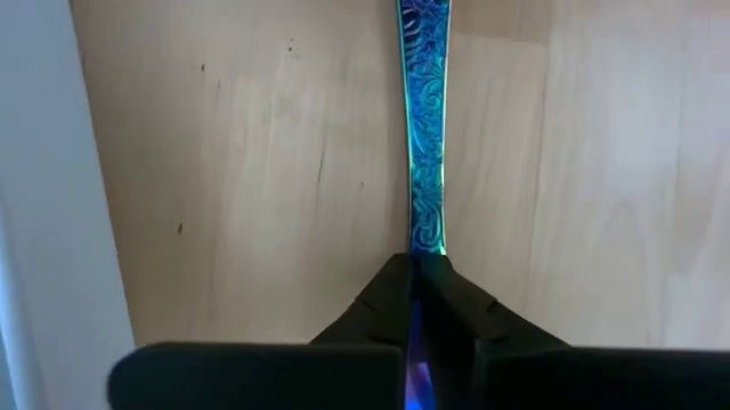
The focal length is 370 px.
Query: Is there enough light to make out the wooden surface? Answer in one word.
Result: Yes
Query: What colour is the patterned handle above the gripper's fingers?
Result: Shiny blue and teal
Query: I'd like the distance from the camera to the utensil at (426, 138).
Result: It's about 0.096 m away.
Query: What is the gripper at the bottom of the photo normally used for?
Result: It is used for grasping and holding objects.
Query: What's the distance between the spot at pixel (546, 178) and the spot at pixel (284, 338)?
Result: Just about 0.083 m.
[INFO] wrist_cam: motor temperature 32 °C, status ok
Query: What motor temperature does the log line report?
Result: The log reports a motor temperature of 32 °C.
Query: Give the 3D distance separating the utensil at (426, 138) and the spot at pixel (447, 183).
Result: Just about 0.013 m.
